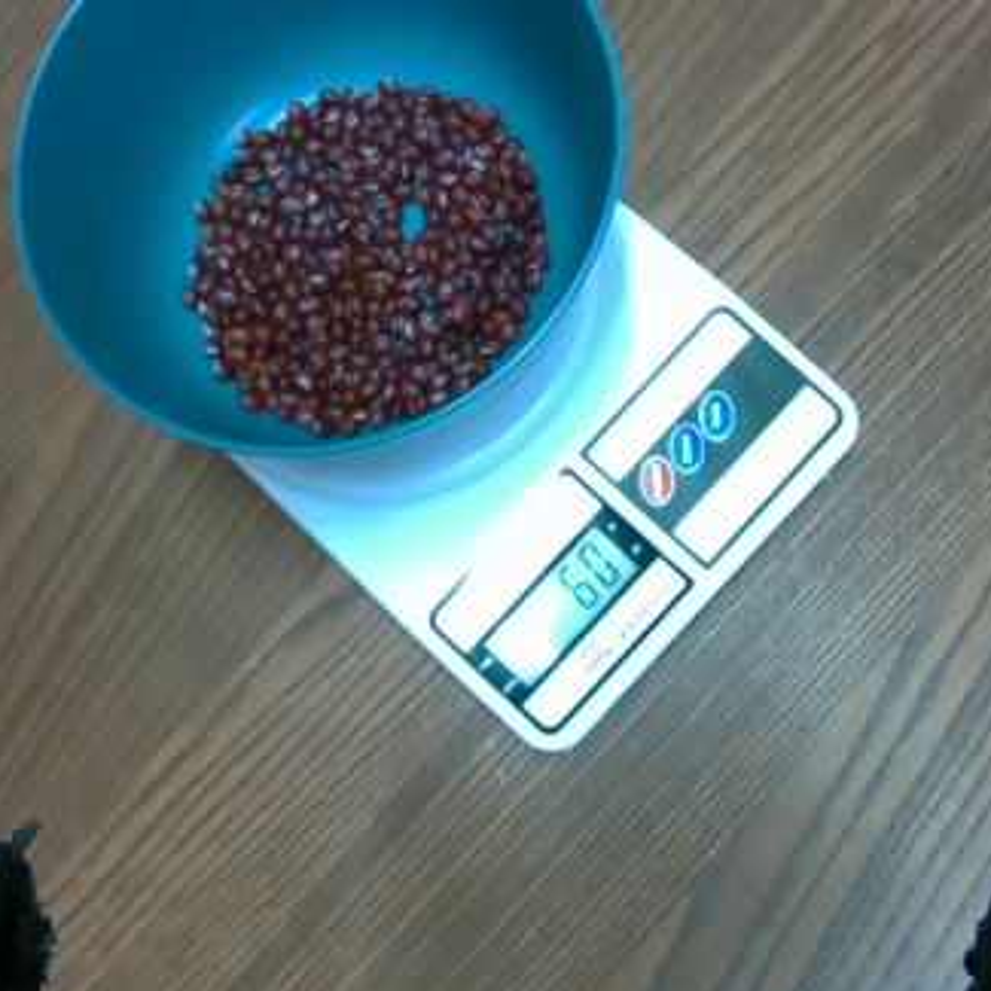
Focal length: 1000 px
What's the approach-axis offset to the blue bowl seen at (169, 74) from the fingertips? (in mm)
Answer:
266 millimetres
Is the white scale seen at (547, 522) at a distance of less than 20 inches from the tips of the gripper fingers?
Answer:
yes
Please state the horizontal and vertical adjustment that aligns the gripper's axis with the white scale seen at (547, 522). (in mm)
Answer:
6 millimetres to the right and 61 millimetres down
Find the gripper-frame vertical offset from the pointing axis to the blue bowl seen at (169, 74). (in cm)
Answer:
7.1 centimetres up
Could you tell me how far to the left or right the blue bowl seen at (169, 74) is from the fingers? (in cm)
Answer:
11.1 centimetres to the left
